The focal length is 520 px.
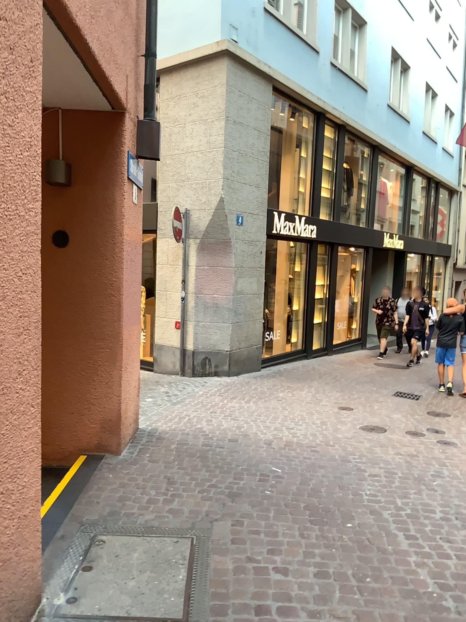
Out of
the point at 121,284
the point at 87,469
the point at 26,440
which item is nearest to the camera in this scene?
the point at 26,440

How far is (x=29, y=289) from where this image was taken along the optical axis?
1.93m

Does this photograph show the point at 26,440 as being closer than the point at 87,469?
Yes

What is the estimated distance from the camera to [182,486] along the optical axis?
3643 millimetres

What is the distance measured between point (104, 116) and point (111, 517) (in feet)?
9.51

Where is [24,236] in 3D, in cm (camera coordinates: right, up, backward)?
(-76, 25, -189)

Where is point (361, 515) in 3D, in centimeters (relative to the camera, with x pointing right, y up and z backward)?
(83, -135, -331)

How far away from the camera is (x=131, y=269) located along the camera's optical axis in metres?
4.56

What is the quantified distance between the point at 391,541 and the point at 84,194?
321 centimetres

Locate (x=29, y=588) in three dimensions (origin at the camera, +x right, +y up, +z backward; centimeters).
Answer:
(-84, -117, -214)

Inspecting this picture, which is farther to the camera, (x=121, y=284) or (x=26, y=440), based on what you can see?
(x=121, y=284)

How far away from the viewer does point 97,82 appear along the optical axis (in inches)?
129

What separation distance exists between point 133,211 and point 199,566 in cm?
286

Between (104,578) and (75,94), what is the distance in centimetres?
300

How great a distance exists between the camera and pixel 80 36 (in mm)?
2740

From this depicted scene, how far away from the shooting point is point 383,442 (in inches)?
194

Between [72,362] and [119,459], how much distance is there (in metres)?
0.86

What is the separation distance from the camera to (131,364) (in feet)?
15.5

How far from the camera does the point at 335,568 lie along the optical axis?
2.65 metres

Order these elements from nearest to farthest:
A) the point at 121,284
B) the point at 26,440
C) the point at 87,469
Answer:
the point at 26,440
the point at 87,469
the point at 121,284

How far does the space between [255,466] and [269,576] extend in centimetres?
157

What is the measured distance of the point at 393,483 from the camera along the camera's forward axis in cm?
390
